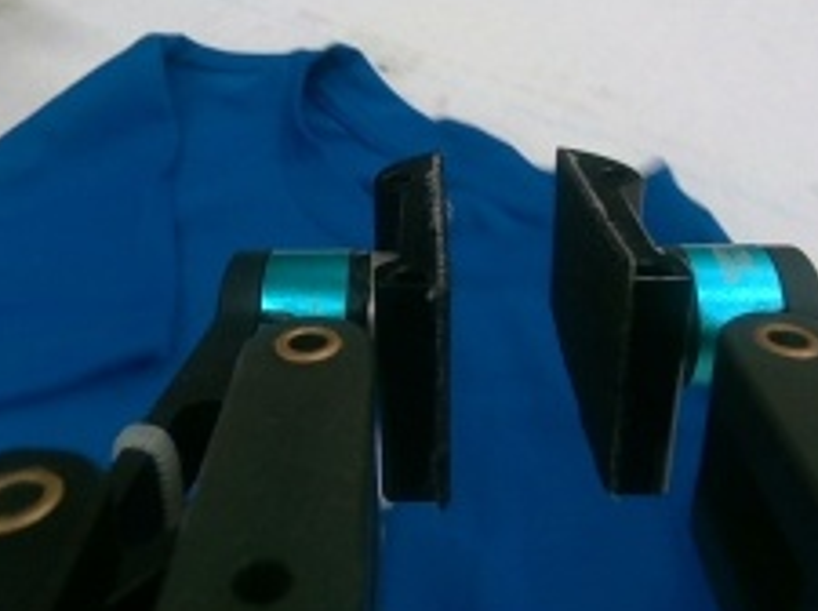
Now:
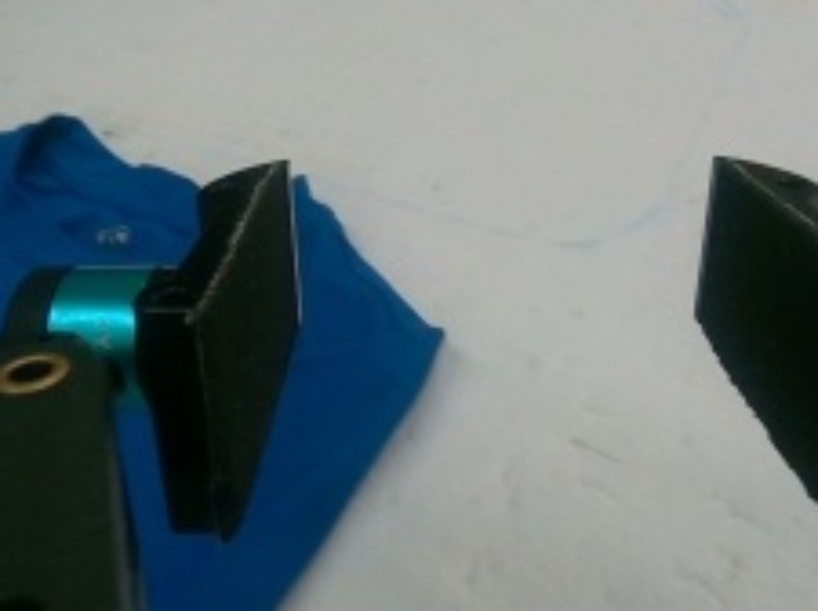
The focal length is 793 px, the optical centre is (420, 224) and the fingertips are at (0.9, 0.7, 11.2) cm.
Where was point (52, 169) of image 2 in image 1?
[329, 107]
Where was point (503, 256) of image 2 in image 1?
out of view
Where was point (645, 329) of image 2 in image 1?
out of view
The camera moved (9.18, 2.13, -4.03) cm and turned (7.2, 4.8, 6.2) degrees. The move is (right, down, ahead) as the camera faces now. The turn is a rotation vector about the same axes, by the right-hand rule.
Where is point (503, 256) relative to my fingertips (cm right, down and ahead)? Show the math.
In image 1: out of view, so can't triangulate
Depth by eye ≈ 25.3 cm
Right of the camera = (x - centre x) × depth / focal length = (503 - 420) × 25.3 / 793 = 2.6 cm
Down from the camera = (y - centre y) × depth / focal length = (256 - 224) × 25.3 / 793 = 1.0 cm
Offset = (right, down, depth) - fingertips = (2.6, 1.0, 25.3) - (0.9, 0.7, 11.2) = (1.7, 0.3, 14.1) cm
Between the fingers? no
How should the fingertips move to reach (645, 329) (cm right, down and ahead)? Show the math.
In image 1: out of view, so can't triangulate
Depth by eye ≈ 22.3 cm
Right of the camera = (x - centre x) × depth / focal length = (645 - 420) × 22.3 / 793 = 6.3 cm
Down from the camera = (y - centre y) × depth / focal length = (329 - 224) × 22.3 / 793 = 3.0 cm
Offset = (right, down, depth) - fingertips = (6.3, 3.0, 22.3) - (0.9, 0.7, 11.2) = (5.4, 2.3, 11.1) cm
Between the fingers? no
